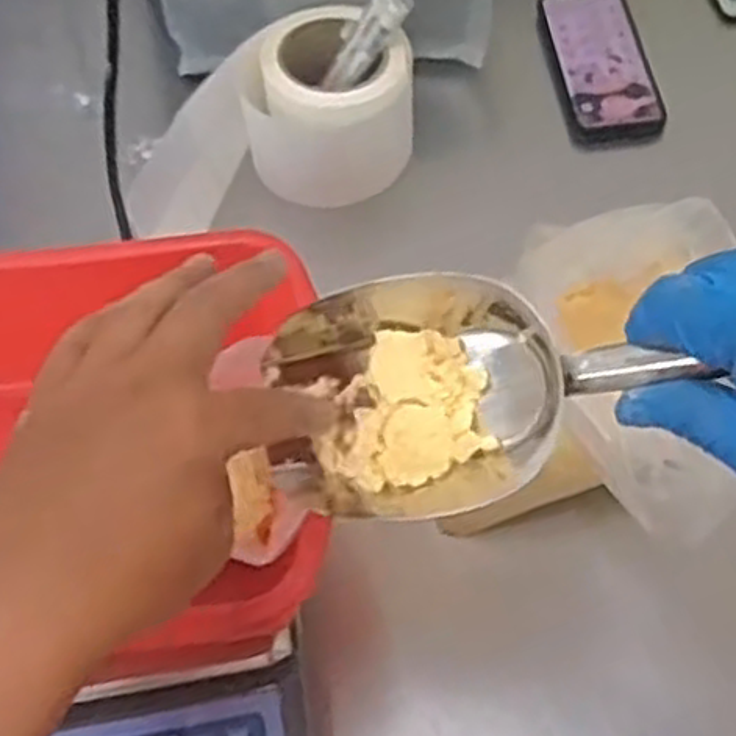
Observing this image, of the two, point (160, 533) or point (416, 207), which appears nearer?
point (160, 533)

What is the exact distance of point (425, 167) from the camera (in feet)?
3.000

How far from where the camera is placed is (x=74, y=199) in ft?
2.733

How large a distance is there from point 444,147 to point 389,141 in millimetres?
145

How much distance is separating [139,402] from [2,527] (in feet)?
0.193

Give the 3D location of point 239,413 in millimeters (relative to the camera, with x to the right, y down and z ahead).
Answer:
(-47, 16, 392)

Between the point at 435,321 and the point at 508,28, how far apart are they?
637 millimetres

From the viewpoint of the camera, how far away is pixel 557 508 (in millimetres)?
660

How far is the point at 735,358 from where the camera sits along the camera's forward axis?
1.059 ft

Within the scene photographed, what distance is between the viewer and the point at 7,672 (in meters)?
0.334

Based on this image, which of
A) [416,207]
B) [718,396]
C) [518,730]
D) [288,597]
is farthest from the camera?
[416,207]

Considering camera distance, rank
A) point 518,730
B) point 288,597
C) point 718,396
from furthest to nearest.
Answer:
point 518,730
point 288,597
point 718,396

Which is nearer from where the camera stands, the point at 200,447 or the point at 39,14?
the point at 200,447

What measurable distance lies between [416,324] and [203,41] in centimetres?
45.9

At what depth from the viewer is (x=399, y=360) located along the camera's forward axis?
0.441 meters

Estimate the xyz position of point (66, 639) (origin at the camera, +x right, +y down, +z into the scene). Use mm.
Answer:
(-95, 86, 345)

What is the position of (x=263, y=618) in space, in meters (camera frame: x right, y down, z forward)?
(-0.044, 0.108, 0.463)

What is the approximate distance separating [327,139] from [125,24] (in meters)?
0.269

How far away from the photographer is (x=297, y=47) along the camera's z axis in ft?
2.596

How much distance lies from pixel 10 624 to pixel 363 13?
0.572 m

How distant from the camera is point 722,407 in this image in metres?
0.348

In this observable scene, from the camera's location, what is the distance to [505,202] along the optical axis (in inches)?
34.66

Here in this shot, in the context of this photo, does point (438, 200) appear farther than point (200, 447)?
Yes
